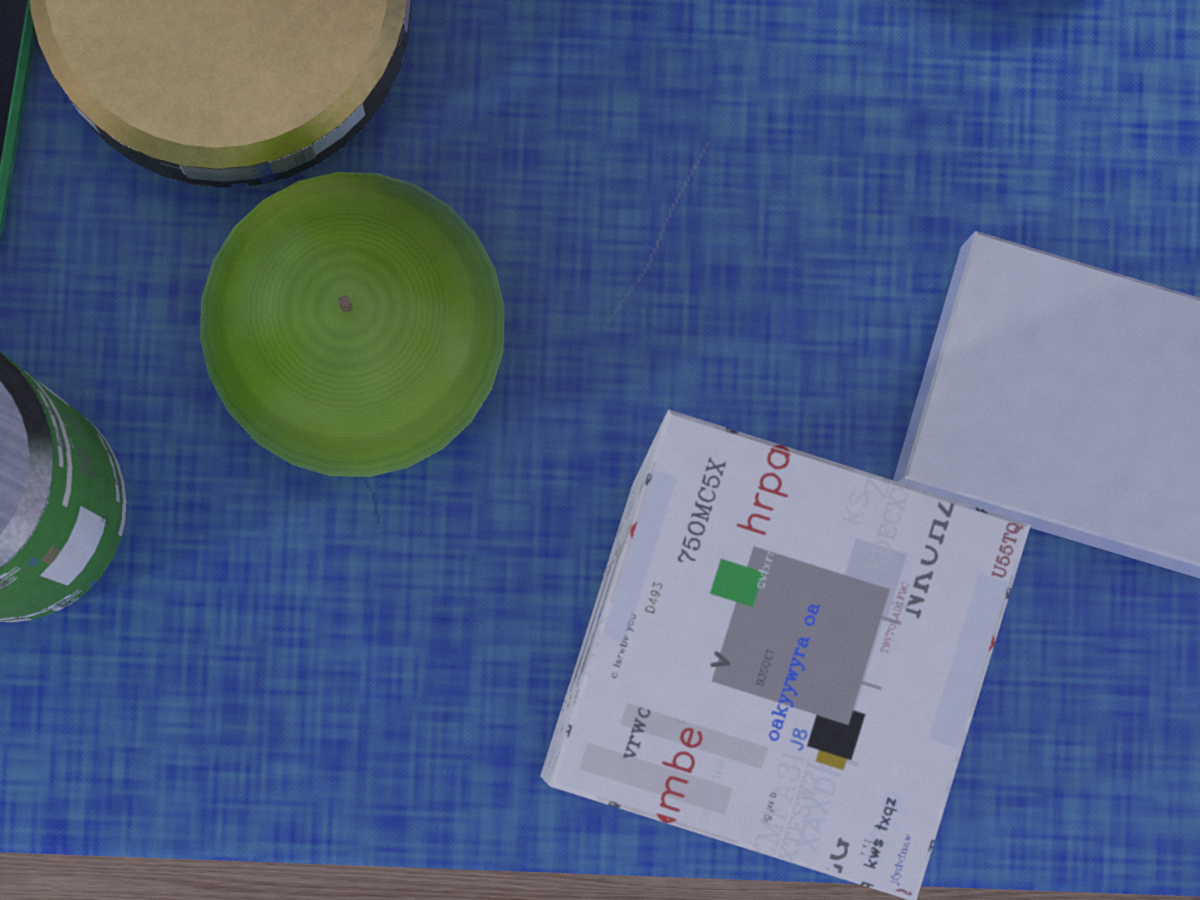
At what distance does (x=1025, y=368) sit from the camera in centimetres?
76.7

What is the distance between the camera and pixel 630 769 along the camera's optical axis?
1.970 ft

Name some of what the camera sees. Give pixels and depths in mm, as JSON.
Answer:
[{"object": "box", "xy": [785, 654], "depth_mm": 603}]

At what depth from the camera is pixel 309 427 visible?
28.96 inches

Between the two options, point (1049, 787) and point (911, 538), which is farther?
point (1049, 787)

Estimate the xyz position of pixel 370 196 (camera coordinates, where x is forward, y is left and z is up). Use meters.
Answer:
(0.740, 0.050, 0.055)

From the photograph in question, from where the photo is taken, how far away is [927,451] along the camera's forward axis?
76.5 cm

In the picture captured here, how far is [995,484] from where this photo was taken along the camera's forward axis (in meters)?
0.764

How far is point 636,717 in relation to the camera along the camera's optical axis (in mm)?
601

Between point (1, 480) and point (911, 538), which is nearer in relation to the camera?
point (911, 538)

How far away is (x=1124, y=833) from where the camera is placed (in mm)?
785

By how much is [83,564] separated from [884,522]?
21.3 centimetres

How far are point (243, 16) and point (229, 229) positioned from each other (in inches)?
2.19

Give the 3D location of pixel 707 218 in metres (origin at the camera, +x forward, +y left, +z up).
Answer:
(0.794, -0.025, 0.054)

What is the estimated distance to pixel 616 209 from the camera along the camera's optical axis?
794 mm

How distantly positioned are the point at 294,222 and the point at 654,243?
3.85 inches

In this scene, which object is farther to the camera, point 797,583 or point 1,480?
point 1,480

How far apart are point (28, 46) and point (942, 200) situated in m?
0.215
